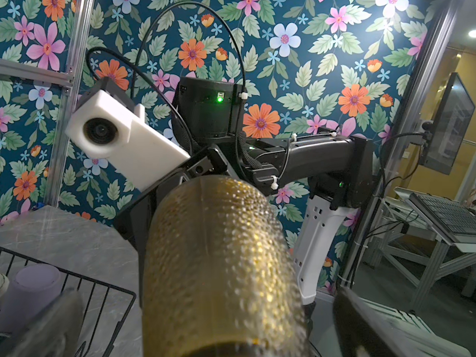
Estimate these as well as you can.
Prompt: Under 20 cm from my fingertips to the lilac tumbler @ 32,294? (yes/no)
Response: No

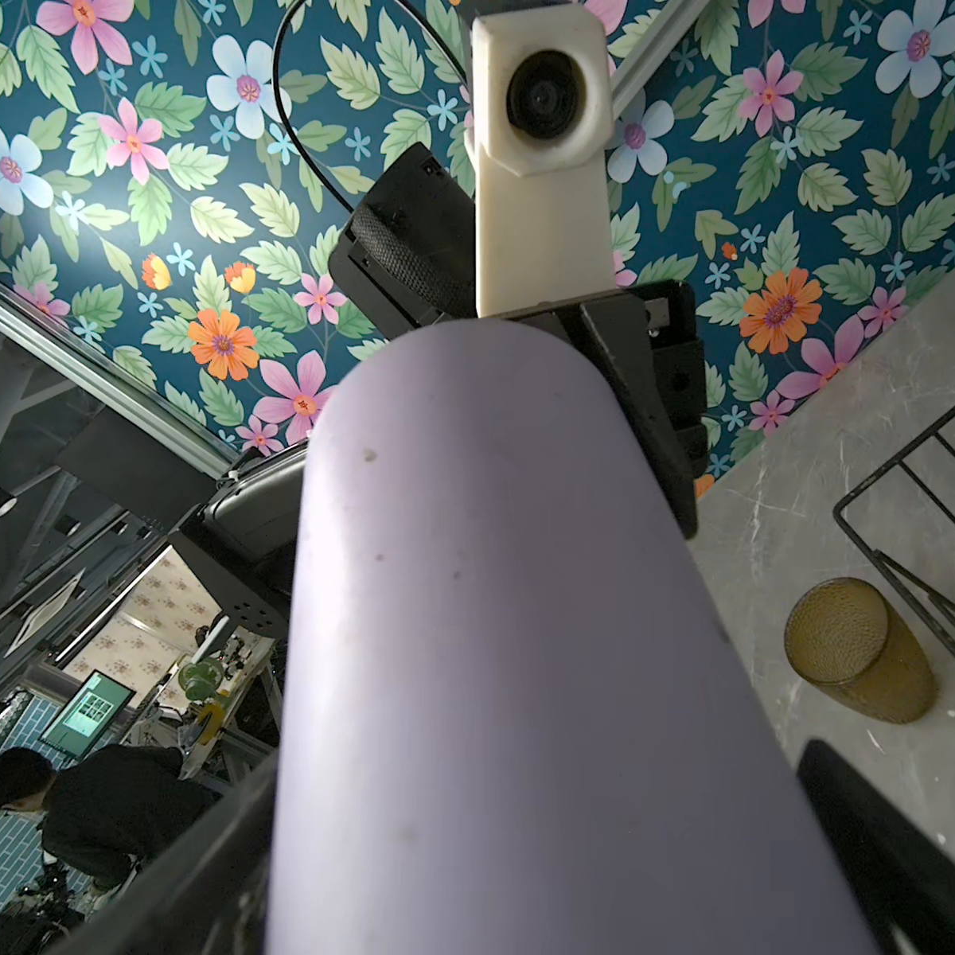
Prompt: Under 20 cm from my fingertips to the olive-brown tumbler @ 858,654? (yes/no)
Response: No

